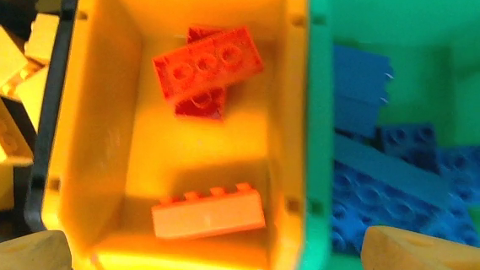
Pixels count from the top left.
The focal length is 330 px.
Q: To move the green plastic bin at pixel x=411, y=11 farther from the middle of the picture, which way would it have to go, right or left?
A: right
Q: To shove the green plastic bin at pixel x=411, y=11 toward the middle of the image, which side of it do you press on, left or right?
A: right
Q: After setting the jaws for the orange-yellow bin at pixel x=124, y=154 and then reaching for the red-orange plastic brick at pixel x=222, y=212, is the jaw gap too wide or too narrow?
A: too wide
